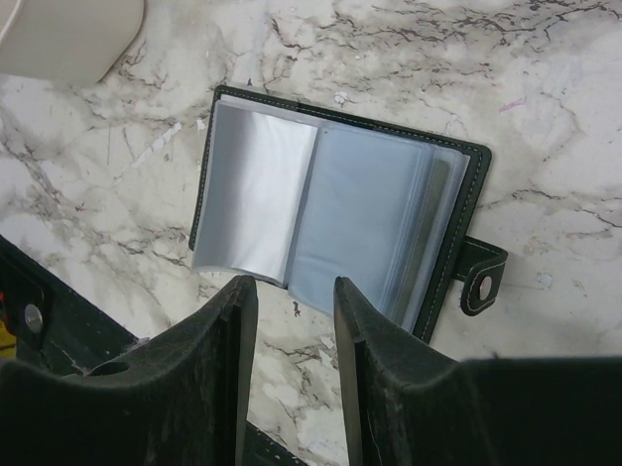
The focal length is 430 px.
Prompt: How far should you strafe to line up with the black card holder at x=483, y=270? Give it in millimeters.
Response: Approximately 72 mm right.

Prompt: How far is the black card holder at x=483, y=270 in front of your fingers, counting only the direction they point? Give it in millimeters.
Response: 13 mm along the approach axis.

